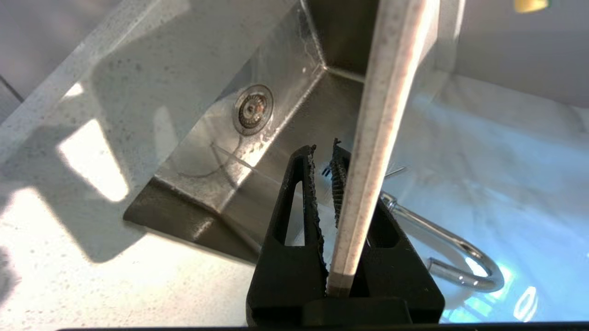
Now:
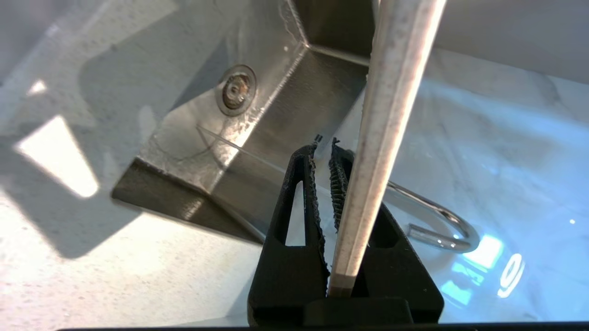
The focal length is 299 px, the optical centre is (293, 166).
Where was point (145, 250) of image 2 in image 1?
[153, 275]
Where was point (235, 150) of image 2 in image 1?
[248, 169]
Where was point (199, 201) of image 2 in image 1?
[209, 221]
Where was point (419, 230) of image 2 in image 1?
[441, 265]
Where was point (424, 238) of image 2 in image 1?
[446, 274]
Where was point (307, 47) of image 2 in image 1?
[325, 69]
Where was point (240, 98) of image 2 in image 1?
[256, 117]
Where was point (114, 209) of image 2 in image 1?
[125, 231]
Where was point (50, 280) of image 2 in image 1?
[52, 305]
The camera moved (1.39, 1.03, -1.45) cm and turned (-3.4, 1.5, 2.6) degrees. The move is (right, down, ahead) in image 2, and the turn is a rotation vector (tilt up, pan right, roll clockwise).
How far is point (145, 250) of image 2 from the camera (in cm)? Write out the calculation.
In image 1: (153, 275)
Lens distortion: small
Corrected for the turn = (153, 275) rotated by (3.4, -1.5, -2.6) degrees = (151, 263)
Disparity in y = 263 - 250 = 13 px
Pixels from centre = 263 - 166 = 97 px
Depth = (focal length * move down - pixels from centre * move ahead) / disparity = (299 * 1.03 - 97 * (-1.45)) / 13 = (307.97 - (-140.65)) / 13 = 448.62 / 13 = 34.5 cm
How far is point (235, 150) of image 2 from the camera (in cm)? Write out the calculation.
In image 1: (248, 169)
Lens distortion: small
Corrected for the turn = (248, 169) rotated by (3.4, -1.5, -2.6) degrees = (240, 153)
Disparity in x = 240 - 235 = 5 px, too small to triangulate
Depth: about 73.2 cm
